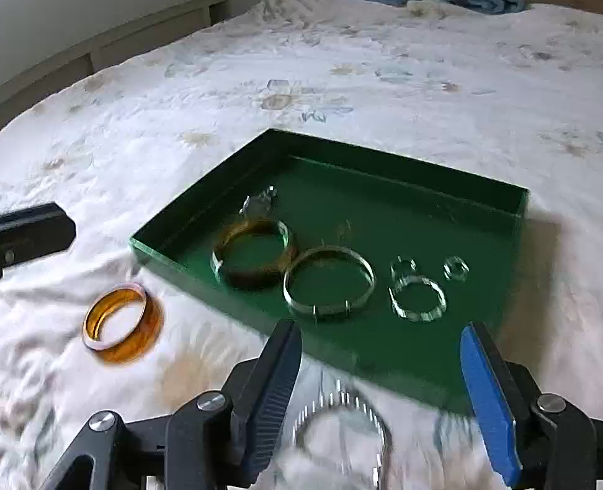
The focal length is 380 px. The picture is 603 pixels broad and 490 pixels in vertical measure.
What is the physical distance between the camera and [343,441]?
206 mm

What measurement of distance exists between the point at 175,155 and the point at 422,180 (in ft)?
1.054

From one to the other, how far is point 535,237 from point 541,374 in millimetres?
142

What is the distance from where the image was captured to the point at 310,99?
581mm

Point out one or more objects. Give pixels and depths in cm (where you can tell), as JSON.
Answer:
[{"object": "amber bangle", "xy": [123, 322]}, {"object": "blurred chain", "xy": [381, 438]}, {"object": "wide bangle", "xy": [250, 253]}, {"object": "green tray", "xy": [187, 234], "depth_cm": 36.5}, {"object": "thin bangle", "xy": [329, 284]}]

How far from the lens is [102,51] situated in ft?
4.454

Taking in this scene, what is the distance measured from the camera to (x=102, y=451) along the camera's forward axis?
0.214ft

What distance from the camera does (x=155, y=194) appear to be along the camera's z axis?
0.426 metres

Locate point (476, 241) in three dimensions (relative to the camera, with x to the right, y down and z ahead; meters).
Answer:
(0.152, -0.002, 0.311)

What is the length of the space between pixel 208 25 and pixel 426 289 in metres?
2.115

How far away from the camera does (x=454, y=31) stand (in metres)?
0.968

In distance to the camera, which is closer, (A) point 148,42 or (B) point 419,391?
(B) point 419,391

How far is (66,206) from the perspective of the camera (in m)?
0.444

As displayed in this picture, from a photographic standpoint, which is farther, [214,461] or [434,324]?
[434,324]

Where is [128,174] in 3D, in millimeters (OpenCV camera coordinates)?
(-237, -89, 473)

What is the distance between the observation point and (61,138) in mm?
623

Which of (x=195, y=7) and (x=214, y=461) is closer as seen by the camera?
(x=214, y=461)

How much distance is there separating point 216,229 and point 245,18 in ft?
3.913
